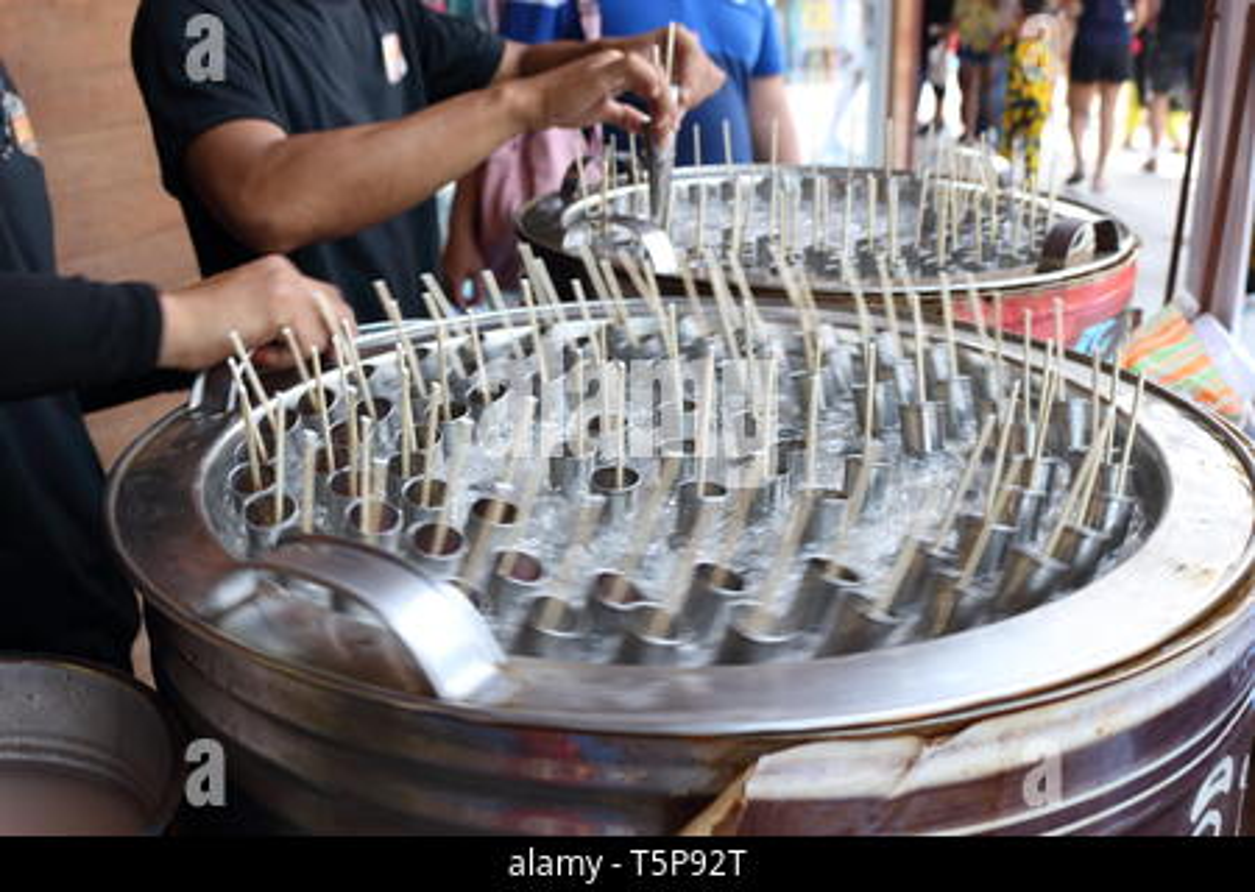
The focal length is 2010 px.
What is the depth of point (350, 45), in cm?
239.5
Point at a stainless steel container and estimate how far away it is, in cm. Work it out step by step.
Location: (1019, 277)
Edges: (522, 210), (1136, 266)
Size in the image = √((1136 − 522)² + (266 − 210)²) = 617 px
Physical size ≈ 67.5 cm
Depth = focal length × physical size ÷ size in the image = 2010 × 67.5 ÷ 617 = 219.9 cm
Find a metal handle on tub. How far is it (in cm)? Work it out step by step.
Location: (405, 611)
Edges: (294, 539), (508, 687)
Size in the image = √((508 − 294)² + (687 − 539)²) = 260 px
Physical size ≈ 17.4 cm
Depth = focal length × physical size ÷ size in the image = 2010 × 17.4 ÷ 260 = 134.5 cm
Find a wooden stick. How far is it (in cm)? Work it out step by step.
Location: (1077, 489)
Edges: (1047, 556), (1114, 416)
Size in the image = √((1114 − 1047)² + (556 − 416)²) = 155 px
Physical size ≈ 11.6 cm
Depth = focal length × physical size ÷ size in the image = 2010 × 11.6 ÷ 155 = 150.4 cm
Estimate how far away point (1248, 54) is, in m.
2.91
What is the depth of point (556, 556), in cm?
153.8
